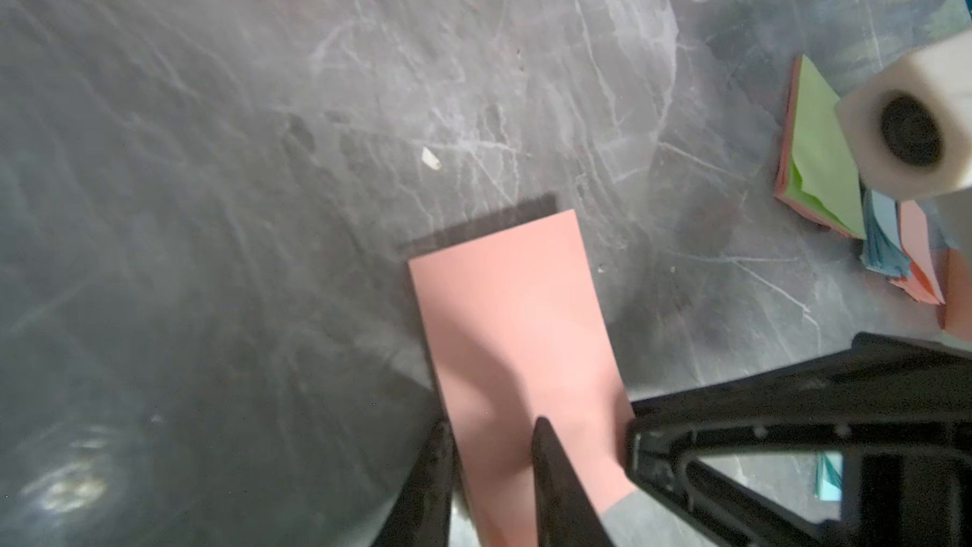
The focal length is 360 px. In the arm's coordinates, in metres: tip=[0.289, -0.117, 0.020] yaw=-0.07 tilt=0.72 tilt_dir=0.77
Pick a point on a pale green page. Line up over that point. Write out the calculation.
Pale green page: at (821, 157)
Spot straight below the gripper: (499, 436)
Error right in the image ≈ 0.202 m
Error up in the image ≈ 0.093 m
Image right, in the arm's axes = (cos(yaw), sin(yaw)) = (cos(-0.07), sin(-0.07)) = (0.998, -0.070)
Image up, in the arm's axes = (-sin(yaw), cos(yaw)) = (0.070, 0.998)
Move = error right × image right + error up × image up = 0.202 × (0.998, -0.070) + 0.093 × (0.070, 0.998) = (0.208, 0.079) m
New position = tip + move = (0.289, -0.117) + (0.208, 0.079) = (0.497, -0.038) m
Length of the move = √(0.208² + 0.079²) = 0.222 m
Lined up already (within 0.02 m)? 0.222 ≥ 0.02, so no
